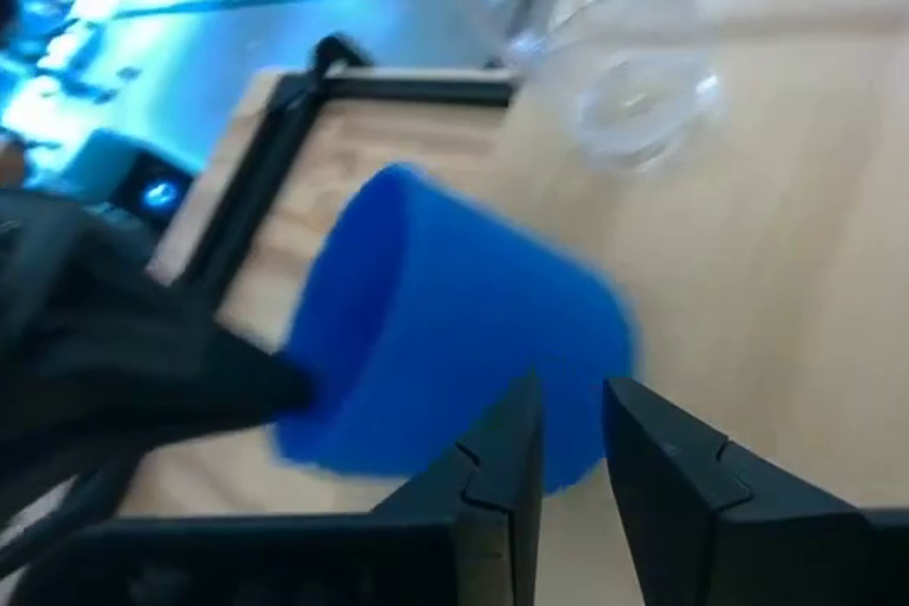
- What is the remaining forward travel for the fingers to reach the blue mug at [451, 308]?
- Something like 33 mm.
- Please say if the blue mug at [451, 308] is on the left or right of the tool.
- left
